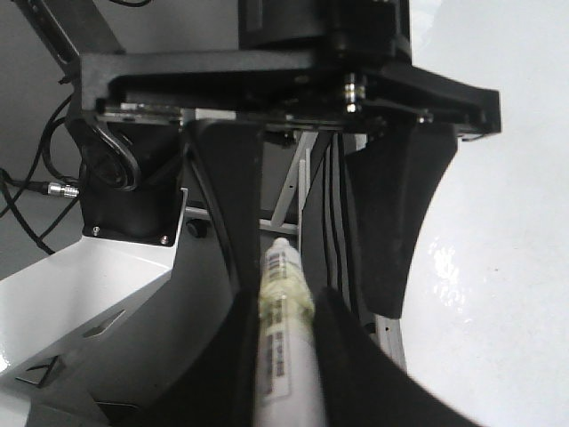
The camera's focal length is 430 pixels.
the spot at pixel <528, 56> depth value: 18.3 in
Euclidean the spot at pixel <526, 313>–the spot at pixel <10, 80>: 49.4 in
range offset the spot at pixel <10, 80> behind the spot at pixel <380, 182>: 37.1 in
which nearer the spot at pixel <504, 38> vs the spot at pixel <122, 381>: the spot at pixel <504, 38>
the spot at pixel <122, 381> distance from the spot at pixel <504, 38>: 41.4 in
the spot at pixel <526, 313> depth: 12.7 in
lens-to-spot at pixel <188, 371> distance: 3.0 in
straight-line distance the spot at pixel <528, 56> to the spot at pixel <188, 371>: 20.0 in
